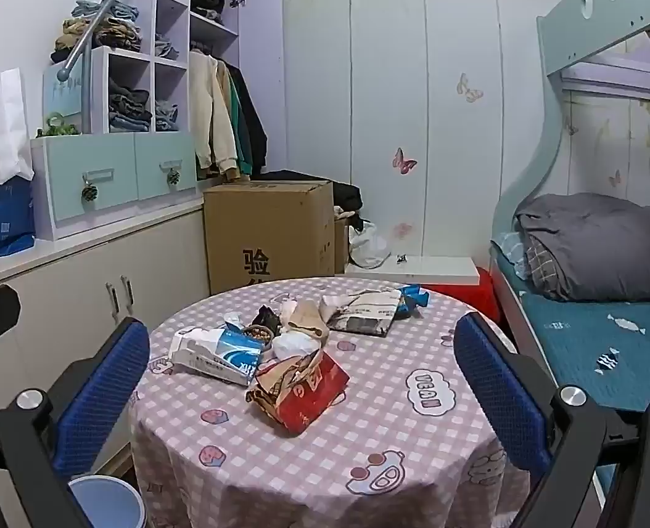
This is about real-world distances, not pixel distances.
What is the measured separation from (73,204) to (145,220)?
269 mm

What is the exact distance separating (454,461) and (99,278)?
0.985 meters

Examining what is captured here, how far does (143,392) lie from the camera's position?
431 millimetres

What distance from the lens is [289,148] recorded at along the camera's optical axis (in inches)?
77.61

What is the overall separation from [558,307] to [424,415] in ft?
3.502

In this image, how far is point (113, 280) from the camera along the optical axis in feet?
3.276

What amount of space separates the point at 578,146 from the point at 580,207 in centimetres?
37.7

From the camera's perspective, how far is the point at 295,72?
1.838 metres

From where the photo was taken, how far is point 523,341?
1.192m

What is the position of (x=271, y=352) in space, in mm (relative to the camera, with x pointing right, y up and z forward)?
(-77, -131, 548)

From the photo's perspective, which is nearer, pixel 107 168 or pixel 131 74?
pixel 107 168

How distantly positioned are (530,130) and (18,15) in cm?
234.0

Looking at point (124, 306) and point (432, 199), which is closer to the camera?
point (124, 306)

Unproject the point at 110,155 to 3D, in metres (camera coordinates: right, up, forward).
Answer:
(-0.681, 0.327, 1.032)

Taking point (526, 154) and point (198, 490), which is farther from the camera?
point (526, 154)

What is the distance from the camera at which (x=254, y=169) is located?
66.94 inches

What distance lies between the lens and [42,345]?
0.745 meters

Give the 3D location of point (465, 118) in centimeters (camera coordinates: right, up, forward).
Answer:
(72.6, 71.3, 173.3)

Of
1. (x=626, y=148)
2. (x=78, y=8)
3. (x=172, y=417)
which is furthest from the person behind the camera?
(x=626, y=148)

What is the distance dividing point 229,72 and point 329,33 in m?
0.593

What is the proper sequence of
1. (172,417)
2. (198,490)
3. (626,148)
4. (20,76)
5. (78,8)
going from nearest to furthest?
(198,490), (172,417), (20,76), (78,8), (626,148)

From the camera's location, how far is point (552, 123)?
5.263 feet

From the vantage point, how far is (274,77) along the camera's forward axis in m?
1.801
